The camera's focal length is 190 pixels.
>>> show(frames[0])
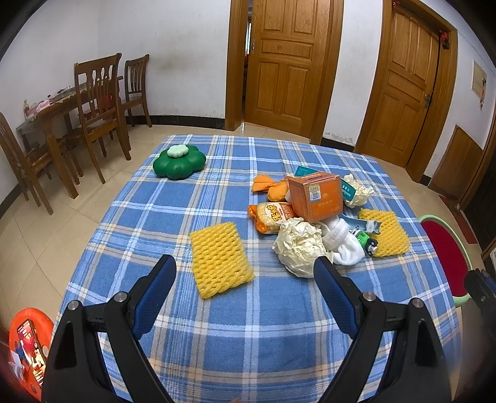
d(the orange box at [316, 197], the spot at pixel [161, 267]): 0.15 m
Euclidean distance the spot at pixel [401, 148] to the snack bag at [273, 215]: 2.37 m
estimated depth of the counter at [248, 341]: 0.14 m
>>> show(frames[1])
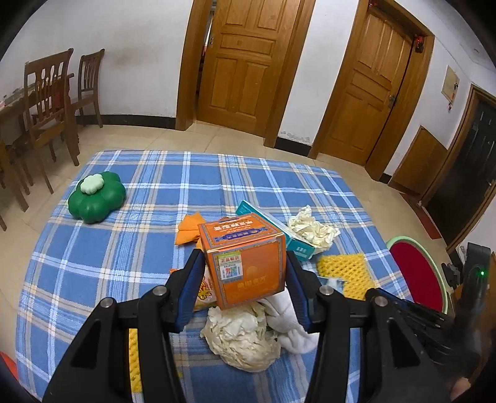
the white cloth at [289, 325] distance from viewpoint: 0.13 m
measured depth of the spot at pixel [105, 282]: 0.15 m
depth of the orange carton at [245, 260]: 0.10 m
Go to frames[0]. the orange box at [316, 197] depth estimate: 0.18 m
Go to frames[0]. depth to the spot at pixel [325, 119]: 1.55 m
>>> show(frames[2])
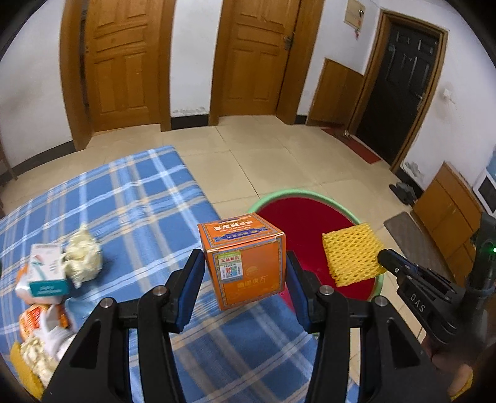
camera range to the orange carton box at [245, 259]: 0.10 m
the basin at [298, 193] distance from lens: 0.34 m
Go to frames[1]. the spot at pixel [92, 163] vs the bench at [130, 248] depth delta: 0.09 m
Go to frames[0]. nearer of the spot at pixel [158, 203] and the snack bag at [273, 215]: the snack bag at [273, 215]
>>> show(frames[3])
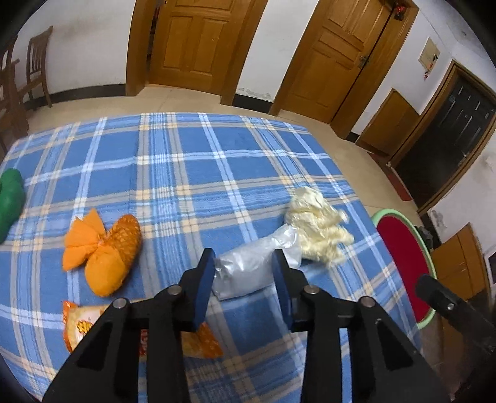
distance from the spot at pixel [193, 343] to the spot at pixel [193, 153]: 0.18 m
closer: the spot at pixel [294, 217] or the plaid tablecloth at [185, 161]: the spot at pixel [294, 217]
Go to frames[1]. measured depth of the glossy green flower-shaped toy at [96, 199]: 0.20 m
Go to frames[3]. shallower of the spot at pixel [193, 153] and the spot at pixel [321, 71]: the spot at pixel [193, 153]
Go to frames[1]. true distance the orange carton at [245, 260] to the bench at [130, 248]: 0.16 m
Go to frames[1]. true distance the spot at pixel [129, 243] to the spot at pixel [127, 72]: 2.00 m
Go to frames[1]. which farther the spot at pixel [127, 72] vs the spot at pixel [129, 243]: the spot at pixel [127, 72]
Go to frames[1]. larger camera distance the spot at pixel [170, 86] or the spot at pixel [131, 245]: the spot at pixel [170, 86]
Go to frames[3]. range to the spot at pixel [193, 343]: 0.09 m
